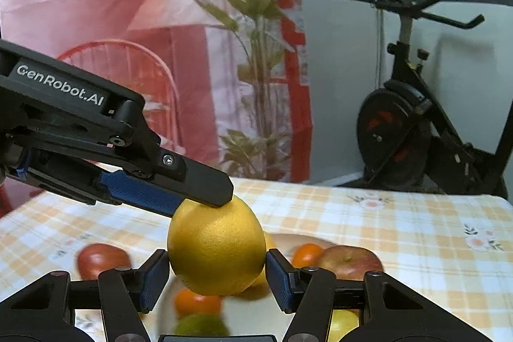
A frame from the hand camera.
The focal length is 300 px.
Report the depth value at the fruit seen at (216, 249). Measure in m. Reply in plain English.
Along the camera's viewing axis, the fruit seen at (216, 249) is 0.124 m out.
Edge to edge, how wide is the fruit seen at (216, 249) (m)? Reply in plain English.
The fruit seen at (216, 249) is approximately 0.045 m in width.
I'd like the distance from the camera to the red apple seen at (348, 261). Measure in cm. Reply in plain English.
Measured from the camera, the red apple seen at (348, 261) is 20.4 cm away.
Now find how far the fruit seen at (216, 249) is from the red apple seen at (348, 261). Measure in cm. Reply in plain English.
In the real scene, the red apple seen at (348, 261) and the fruit seen at (216, 249) are separated by 13.2 cm, point to point.
